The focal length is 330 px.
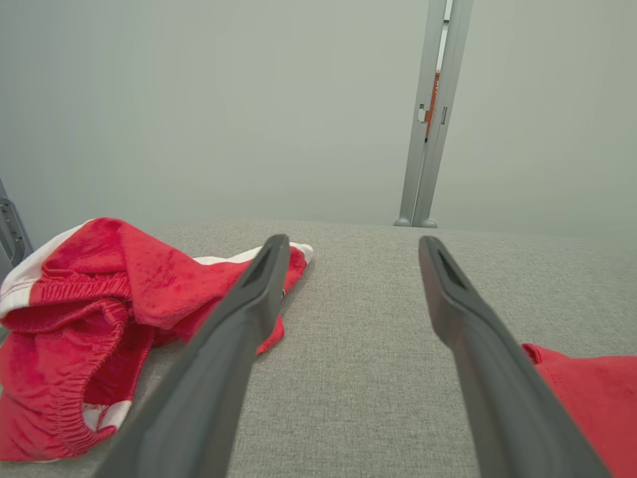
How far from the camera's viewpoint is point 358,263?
0.37 m

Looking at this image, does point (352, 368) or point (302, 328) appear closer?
point (352, 368)

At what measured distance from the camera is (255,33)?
2.039ft

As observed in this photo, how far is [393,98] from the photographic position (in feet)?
2.14

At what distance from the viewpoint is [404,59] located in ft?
2.02

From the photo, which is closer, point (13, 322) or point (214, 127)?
point (13, 322)

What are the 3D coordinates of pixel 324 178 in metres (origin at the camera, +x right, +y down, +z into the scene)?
(0.015, -0.141, 0.751)

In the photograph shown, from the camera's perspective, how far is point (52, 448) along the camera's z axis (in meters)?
0.19

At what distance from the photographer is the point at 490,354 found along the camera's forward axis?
0.06 metres

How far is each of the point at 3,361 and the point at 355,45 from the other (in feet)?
2.17

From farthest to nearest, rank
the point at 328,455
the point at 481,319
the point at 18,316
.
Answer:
the point at 18,316
the point at 328,455
the point at 481,319

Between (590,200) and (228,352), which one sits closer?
(228,352)

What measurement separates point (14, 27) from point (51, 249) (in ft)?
2.43

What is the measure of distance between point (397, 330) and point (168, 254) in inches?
7.58

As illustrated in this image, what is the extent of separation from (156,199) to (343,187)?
1.494ft

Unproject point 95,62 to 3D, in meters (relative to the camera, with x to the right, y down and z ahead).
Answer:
(-0.455, -0.362, 0.673)

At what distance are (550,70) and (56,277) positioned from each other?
2.687 ft

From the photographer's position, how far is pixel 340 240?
416 millimetres

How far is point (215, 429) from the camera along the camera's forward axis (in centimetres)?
6.4

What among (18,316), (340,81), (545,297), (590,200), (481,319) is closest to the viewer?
(481,319)

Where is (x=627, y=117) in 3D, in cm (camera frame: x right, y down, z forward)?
(65.6, -25.7, 61.6)

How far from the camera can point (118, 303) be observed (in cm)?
22.1

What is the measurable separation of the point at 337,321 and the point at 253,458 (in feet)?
0.39
